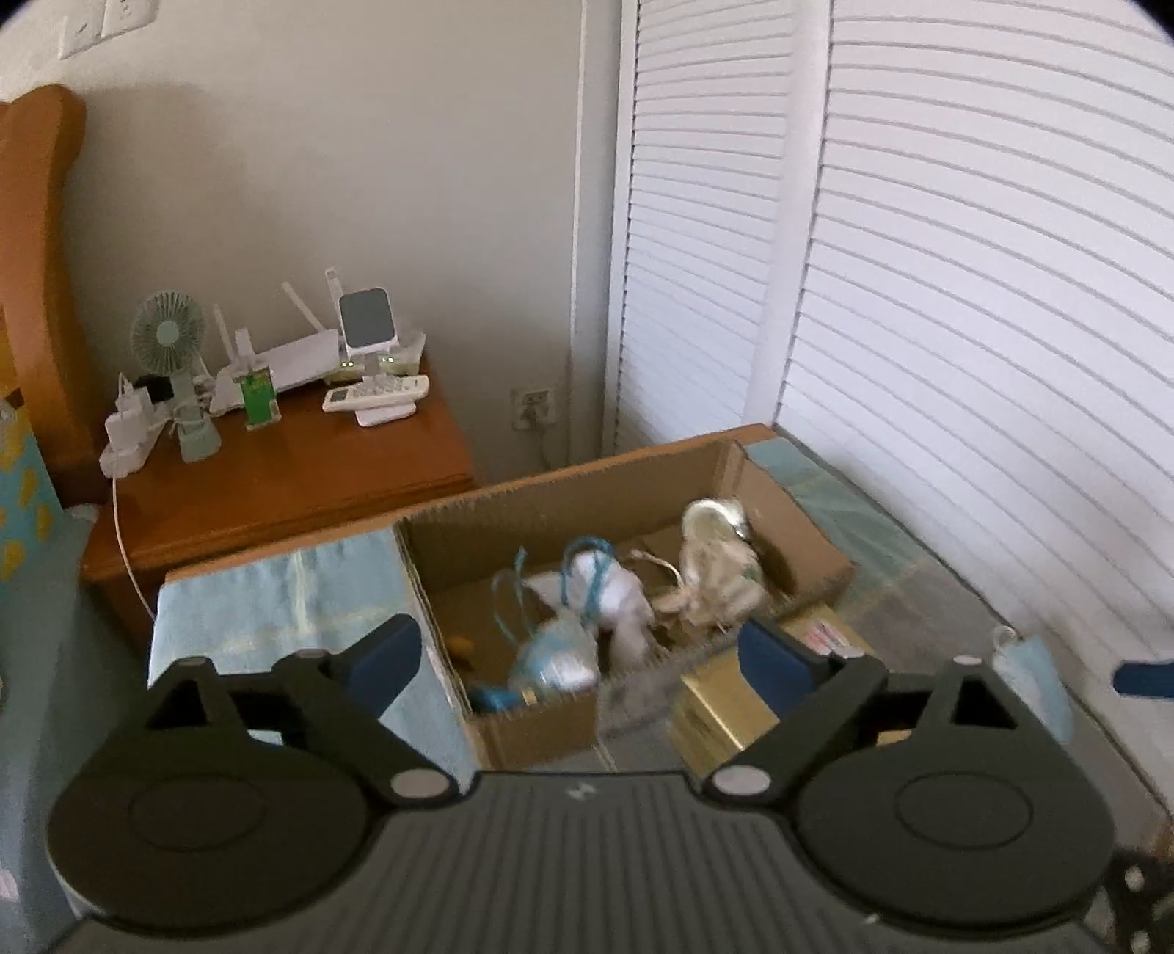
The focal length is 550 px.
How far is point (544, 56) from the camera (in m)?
0.66
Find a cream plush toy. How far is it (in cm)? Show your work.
Position in the image: (715, 565)
Endpoints: (680, 551), (765, 580)
Size in pixels = sqrt((765 - 680)^2 + (580 - 551)^2) = 90 px
True size ≈ 5.5 cm
Distance from the camera = focal length * true size / size in pixels = 550 * 5.5 / 90 = 33.6 cm
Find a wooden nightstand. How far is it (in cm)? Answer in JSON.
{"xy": [293, 470], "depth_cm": 54.4}
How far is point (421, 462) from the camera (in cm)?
56.4
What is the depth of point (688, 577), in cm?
31.1
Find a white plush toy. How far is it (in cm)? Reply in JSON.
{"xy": [624, 595], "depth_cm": 28.9}
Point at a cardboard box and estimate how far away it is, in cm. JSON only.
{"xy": [513, 514], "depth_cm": 32.1}
